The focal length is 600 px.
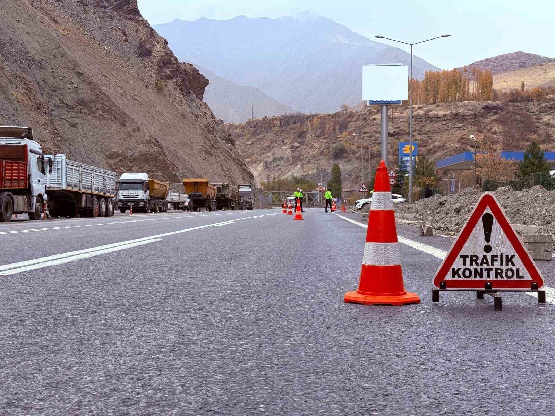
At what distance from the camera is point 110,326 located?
3.90 meters

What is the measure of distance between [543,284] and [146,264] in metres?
4.42

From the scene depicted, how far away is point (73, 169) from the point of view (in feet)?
88.3

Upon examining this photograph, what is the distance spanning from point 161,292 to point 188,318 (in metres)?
1.12

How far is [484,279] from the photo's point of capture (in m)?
4.84

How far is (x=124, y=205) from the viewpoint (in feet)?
130

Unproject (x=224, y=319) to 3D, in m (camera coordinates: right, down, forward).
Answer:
(-0.37, 0.77, 4.17)

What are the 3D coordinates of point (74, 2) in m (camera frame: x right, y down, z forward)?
(-22.32, -22.55, 66.31)

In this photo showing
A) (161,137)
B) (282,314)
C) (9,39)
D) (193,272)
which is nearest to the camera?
(282,314)

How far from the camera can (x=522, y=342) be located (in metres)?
3.64

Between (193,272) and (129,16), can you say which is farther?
(129,16)

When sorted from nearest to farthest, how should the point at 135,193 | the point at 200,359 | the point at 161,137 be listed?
the point at 200,359 < the point at 135,193 < the point at 161,137

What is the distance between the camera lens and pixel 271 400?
253 cm

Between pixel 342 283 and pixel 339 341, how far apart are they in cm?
242

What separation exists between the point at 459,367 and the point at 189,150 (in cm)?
6300

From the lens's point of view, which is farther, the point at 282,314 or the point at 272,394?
the point at 282,314

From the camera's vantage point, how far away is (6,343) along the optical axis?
3.41m

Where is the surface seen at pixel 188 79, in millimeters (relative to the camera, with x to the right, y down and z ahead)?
(-11232, -16117, 75875)

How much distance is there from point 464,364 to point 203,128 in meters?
69.7

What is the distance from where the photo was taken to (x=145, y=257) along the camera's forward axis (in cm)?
803

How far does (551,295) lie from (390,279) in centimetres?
159

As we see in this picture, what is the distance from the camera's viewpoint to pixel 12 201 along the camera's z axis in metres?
21.1
